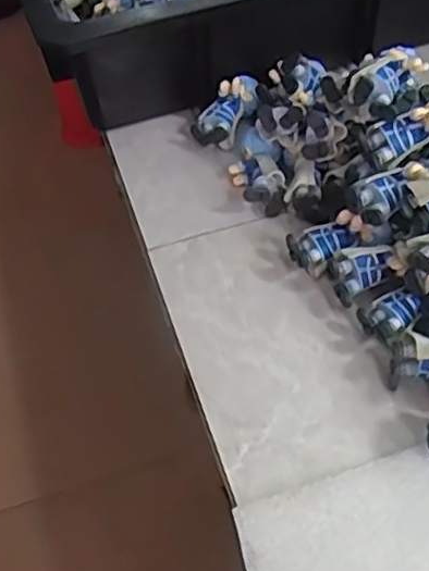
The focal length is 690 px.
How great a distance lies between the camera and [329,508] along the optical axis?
0.329m

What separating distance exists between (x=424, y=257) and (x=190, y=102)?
0.235 m

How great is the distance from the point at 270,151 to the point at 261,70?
83 millimetres

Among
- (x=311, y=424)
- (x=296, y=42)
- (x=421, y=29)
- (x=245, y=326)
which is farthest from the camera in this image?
(x=421, y=29)

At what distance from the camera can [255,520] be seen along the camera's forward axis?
1.062ft

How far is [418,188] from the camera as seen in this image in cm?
36.8

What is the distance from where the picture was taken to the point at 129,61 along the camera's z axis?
1.470 feet

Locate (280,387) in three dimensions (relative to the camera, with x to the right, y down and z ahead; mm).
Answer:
(36, 55, 373)

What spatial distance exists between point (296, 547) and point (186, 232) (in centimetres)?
20.8

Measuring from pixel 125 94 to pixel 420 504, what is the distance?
321 millimetres

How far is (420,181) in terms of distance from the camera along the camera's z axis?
0.370m

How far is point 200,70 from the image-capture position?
48.3cm

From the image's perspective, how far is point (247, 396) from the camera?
371 millimetres

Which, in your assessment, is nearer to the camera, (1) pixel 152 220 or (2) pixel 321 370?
(2) pixel 321 370

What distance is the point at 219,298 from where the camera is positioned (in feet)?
1.352

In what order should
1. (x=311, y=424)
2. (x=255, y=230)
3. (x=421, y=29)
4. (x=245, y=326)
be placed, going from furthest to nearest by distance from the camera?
(x=421, y=29) > (x=255, y=230) > (x=245, y=326) > (x=311, y=424)

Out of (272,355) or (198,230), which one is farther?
(198,230)

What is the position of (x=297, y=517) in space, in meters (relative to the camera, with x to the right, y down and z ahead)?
(0.040, 0.110, 0.326)

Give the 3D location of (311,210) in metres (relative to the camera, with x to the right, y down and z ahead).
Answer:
(0.061, -0.047, 0.430)

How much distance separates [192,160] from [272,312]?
13.9 centimetres

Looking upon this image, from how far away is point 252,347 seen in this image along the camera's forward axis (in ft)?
1.283

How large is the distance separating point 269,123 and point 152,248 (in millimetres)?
108

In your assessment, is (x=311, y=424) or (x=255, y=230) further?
(x=255, y=230)
